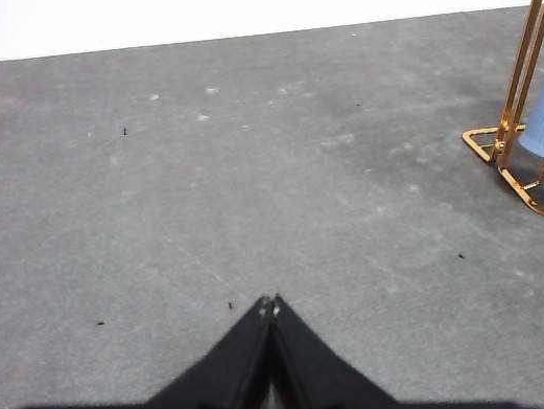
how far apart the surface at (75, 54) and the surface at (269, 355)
65.8 cm
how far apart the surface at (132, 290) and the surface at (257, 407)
20.1 cm
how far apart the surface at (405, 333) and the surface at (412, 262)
5.7 cm
